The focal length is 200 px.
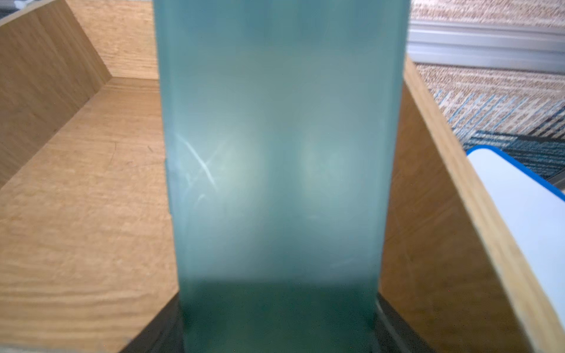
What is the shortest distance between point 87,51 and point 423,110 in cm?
32.3

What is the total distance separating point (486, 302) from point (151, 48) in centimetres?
31.5

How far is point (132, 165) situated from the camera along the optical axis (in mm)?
175

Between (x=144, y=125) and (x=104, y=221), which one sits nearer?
(x=104, y=221)

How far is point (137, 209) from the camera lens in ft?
0.499

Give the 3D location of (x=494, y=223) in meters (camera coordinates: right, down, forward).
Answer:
(0.075, 0.016, 0.072)

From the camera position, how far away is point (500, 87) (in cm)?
28.3

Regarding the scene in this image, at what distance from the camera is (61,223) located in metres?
0.144

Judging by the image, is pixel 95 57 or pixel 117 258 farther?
pixel 95 57

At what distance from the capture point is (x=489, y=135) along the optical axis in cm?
34.7

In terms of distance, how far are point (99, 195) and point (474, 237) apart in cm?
23.2

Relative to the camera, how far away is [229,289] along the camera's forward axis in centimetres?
6.0

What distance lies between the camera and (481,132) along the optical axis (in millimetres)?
345

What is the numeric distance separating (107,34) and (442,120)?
315 mm

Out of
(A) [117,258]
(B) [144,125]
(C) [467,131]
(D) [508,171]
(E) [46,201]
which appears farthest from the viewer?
(C) [467,131]

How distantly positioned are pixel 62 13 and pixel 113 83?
0.217 feet

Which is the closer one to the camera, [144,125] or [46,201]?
[46,201]

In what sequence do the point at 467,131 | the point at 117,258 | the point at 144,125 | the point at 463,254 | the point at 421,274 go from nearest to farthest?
the point at 463,254 < the point at 421,274 < the point at 117,258 < the point at 144,125 < the point at 467,131

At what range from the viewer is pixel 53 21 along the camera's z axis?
0.182 m

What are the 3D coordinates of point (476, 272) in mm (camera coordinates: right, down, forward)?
(67, 31, 70)

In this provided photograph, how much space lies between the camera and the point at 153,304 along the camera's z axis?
0.119m

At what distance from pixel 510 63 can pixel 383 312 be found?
314mm

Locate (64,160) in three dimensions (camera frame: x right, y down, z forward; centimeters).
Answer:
(-19.7, -1.4, 17.5)
